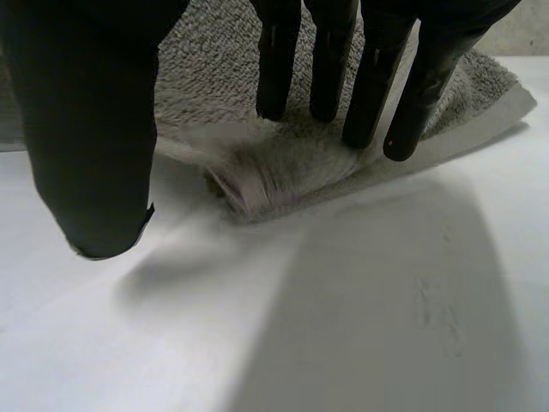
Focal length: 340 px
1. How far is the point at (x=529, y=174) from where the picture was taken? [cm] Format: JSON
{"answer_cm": 16.0}
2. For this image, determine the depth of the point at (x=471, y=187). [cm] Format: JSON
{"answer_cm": 15.2}
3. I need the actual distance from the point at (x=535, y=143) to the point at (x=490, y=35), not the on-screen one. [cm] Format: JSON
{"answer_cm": 43.0}
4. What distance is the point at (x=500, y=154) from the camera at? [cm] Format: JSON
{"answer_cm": 17.5}
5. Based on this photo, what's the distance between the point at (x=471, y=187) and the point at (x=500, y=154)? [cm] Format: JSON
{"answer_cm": 4.1}
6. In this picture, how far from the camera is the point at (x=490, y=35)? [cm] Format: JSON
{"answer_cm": 50.6}
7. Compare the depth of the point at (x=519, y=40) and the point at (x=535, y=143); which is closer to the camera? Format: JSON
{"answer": "point at (x=535, y=143)"}
